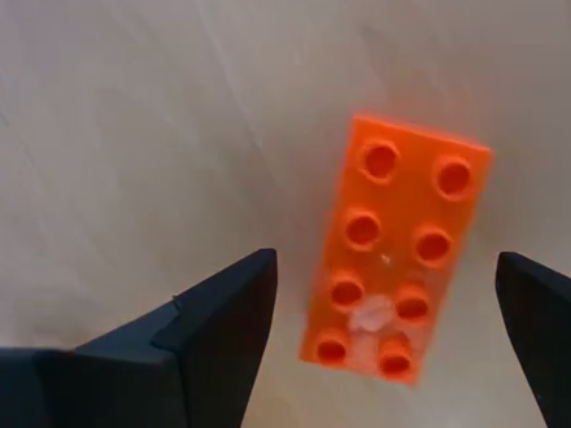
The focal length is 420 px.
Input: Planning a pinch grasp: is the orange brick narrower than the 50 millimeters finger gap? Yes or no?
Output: Yes.
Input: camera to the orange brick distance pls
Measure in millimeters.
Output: 108 millimeters.
